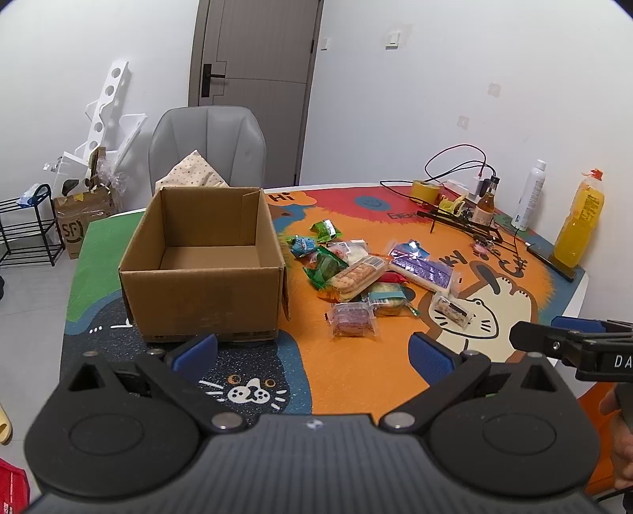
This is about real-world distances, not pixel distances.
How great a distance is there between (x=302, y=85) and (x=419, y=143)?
1183 millimetres

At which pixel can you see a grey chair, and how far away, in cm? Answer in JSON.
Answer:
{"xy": [208, 145], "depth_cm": 108.8}

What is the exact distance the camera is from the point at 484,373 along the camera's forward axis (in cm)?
7.8

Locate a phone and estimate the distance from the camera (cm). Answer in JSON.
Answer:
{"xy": [554, 260], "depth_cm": 60.0}

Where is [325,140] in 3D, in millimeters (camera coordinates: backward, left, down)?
(-1910, -80, -854)

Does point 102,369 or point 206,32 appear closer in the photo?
point 102,369

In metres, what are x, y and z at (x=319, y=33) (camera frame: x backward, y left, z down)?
(-1.676, -0.048, -1.704)

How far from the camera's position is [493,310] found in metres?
0.410

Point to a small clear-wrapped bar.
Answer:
(452, 311)

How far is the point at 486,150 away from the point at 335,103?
1131 millimetres

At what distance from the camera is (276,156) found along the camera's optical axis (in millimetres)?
2156

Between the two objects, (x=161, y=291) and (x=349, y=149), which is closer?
(x=161, y=291)

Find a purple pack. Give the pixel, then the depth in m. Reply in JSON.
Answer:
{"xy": [421, 271], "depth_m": 0.432}

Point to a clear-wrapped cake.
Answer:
(351,320)

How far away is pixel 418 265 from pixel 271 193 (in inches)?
15.73

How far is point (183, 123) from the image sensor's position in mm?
1002

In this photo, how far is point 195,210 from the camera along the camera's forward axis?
1.340 ft

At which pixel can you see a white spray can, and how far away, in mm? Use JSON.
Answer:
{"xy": [530, 196], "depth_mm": 706}

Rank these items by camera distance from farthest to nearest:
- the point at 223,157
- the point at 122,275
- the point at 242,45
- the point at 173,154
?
the point at 242,45
the point at 223,157
the point at 173,154
the point at 122,275

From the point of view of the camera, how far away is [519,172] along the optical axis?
2.692ft

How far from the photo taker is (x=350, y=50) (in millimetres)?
1450

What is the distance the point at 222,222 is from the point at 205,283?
0.665 feet

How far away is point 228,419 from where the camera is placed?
0.060 m
